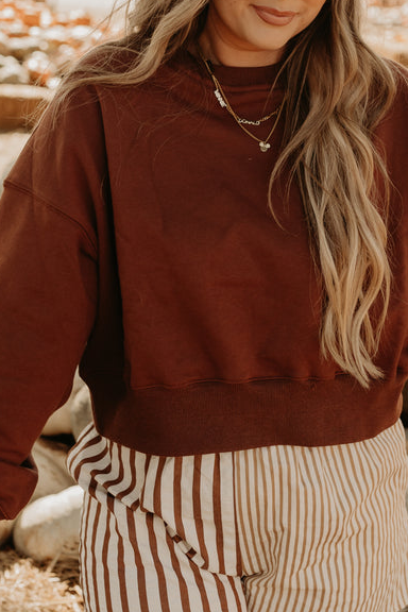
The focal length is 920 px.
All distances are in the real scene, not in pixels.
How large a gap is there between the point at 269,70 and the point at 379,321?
0.54 m

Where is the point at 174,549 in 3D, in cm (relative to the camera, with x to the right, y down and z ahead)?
(-5, 43, 168)

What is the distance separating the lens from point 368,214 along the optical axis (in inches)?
65.7

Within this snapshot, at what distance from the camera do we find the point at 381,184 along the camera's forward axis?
68.6 inches

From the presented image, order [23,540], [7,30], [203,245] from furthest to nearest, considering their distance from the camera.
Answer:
[7,30] → [23,540] → [203,245]

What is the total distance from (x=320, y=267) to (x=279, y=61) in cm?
46

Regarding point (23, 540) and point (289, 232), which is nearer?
point (289, 232)

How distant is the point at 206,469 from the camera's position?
1.68 metres

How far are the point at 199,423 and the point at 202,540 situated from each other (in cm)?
21

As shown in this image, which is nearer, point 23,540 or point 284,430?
point 284,430

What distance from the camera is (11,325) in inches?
64.0

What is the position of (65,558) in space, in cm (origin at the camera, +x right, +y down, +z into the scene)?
(-41, 75, 287)

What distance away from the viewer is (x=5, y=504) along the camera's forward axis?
166cm

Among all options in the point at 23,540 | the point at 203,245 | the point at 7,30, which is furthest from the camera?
the point at 7,30

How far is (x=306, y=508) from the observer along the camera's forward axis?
5.53ft

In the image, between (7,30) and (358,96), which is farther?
(7,30)

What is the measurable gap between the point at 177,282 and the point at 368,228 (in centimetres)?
36

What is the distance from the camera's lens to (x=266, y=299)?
167cm

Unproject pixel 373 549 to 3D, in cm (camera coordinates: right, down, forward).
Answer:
(33, 47, 181)

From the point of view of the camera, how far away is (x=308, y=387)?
1.72m

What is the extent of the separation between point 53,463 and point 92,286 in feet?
5.38

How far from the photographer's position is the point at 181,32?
5.76ft

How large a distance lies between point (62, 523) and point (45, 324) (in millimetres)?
1379
